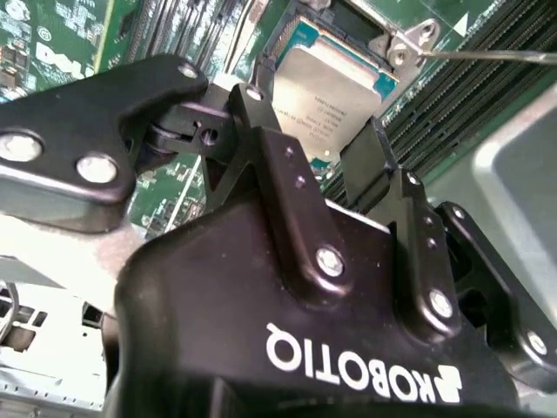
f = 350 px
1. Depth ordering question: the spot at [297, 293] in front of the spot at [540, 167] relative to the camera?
yes
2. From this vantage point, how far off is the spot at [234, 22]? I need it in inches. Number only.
5.5
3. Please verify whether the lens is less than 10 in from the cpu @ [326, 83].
yes
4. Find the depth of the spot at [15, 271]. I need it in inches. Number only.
2.7
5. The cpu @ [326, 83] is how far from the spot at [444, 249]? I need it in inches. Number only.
2.8
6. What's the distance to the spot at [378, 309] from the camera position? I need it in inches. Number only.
2.6
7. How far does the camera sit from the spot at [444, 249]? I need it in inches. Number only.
3.4
